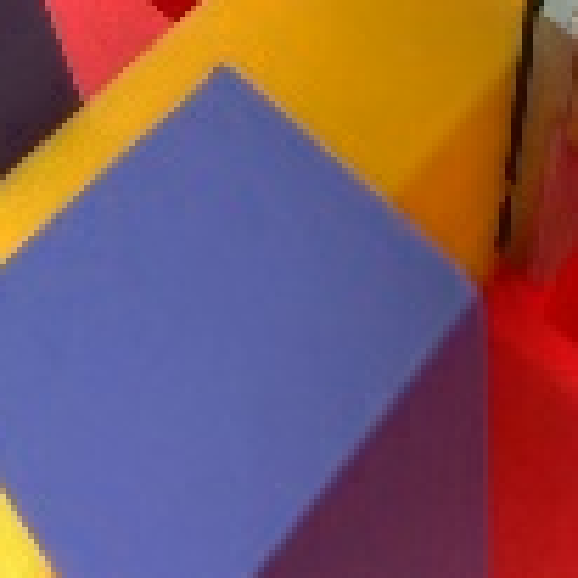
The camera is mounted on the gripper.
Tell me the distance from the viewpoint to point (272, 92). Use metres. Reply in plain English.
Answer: Looking through the camera, point (272, 92) is about 0.110 m away.
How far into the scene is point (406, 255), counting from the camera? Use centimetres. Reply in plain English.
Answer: The camera sees point (406, 255) at a depth of 6.4 cm.
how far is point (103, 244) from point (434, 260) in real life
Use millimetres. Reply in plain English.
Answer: The distance from point (434, 260) to point (103, 244) is 26 mm.
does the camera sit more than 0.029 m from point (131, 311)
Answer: yes
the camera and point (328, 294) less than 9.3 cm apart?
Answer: yes
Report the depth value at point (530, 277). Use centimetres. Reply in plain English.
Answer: Point (530, 277) lies at roughly 12.7 cm from the camera.
